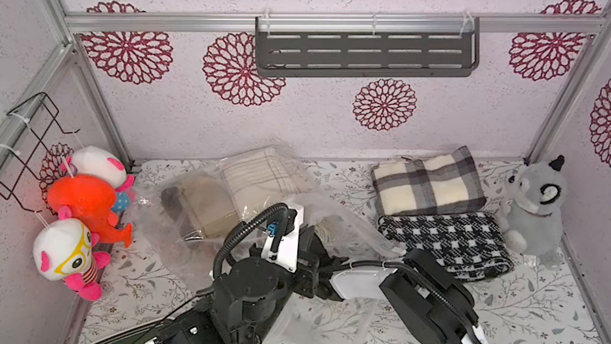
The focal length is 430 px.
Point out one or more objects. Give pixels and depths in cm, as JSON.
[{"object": "grey cream plaid scarf", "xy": [450, 181], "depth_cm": 110.1}, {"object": "red octopus plush", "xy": [90, 201], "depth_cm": 89.6}, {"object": "white plush with yellow glasses", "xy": [65, 250], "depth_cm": 81.4}, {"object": "grey plush toy", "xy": [529, 215], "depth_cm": 96.2}, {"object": "black wire basket", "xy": [15, 158], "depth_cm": 76.6}]
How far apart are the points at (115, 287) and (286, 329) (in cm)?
51.6
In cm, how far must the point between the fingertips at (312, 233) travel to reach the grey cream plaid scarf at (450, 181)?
55.7
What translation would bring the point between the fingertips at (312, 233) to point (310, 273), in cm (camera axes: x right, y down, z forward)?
-0.2, 4.7, -10.2
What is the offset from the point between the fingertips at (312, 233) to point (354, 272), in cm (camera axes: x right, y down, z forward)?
7.4, 7.4, 7.0
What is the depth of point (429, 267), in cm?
65.0
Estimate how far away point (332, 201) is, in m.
1.155
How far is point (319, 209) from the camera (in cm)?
112.9
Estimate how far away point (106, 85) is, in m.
1.080
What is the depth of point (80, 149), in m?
0.947
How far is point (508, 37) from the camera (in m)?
0.995
